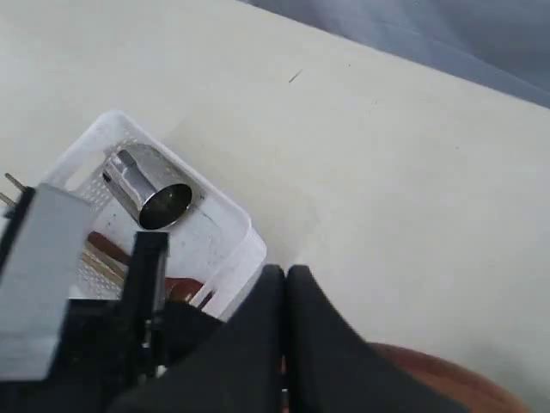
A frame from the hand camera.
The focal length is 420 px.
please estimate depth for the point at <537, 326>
34.9 cm
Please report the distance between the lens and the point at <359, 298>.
39.3 cm
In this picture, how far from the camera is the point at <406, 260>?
39.4 cm
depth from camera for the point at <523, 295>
35.9 cm
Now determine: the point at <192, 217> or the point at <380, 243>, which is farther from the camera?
the point at <192, 217>
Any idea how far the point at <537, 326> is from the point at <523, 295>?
2.6 cm
